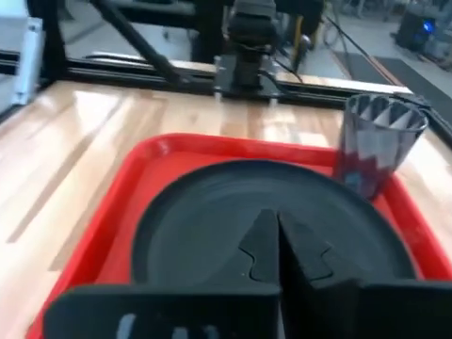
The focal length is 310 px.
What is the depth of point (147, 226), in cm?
28.5
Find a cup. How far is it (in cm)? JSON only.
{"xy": [366, 169], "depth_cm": 36.2}
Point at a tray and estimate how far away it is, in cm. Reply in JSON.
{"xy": [168, 154], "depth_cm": 42.3}
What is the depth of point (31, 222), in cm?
30.9
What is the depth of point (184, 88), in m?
0.584
